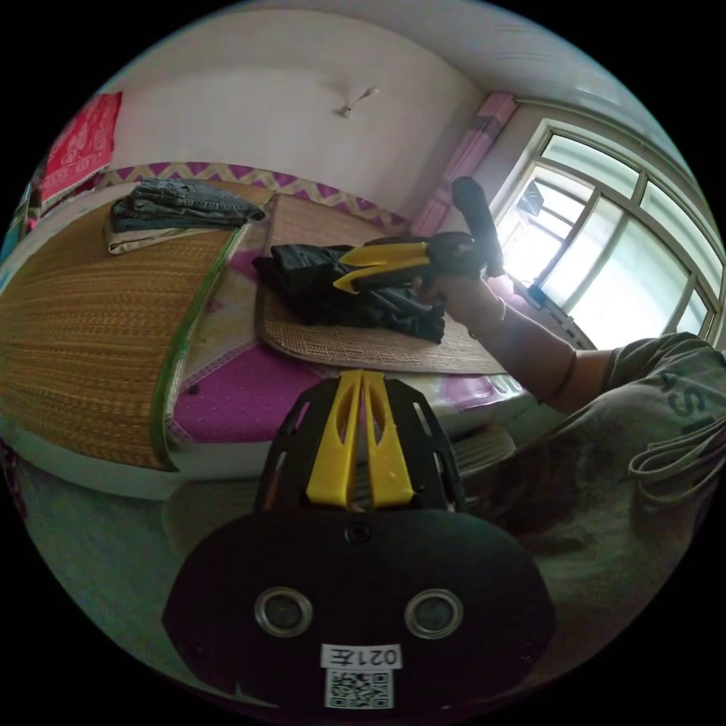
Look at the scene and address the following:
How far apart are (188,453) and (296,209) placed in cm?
135.5

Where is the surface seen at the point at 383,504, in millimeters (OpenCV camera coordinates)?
(5, 42, 60)

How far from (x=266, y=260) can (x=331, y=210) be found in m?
1.555

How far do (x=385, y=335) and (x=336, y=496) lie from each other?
0.389 m

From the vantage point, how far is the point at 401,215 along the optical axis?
1950 millimetres

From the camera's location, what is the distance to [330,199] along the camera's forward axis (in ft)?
5.442

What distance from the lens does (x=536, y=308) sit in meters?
1.195

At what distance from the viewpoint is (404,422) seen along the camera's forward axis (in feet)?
0.289

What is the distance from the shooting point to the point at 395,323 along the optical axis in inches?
16.93

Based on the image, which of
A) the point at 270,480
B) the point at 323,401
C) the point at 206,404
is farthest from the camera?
the point at 206,404

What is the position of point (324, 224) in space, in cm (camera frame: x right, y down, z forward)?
(-22.9, -78.2, 98.1)

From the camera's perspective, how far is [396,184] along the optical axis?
1.666 metres

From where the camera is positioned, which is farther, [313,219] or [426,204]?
[426,204]

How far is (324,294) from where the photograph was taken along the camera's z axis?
1.210ft

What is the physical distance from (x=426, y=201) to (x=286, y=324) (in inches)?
96.29

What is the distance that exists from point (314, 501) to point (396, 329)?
415 millimetres

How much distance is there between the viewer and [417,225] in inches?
73.01

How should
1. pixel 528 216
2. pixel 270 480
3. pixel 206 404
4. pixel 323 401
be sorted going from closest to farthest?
pixel 270 480 → pixel 323 401 → pixel 206 404 → pixel 528 216

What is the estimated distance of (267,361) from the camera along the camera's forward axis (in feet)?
0.915

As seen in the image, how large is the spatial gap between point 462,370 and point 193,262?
64.0 centimetres

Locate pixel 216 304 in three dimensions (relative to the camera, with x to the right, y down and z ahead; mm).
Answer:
(-254, -111, 301)

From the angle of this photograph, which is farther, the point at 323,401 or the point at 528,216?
the point at 528,216

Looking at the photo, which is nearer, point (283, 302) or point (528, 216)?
point (283, 302)
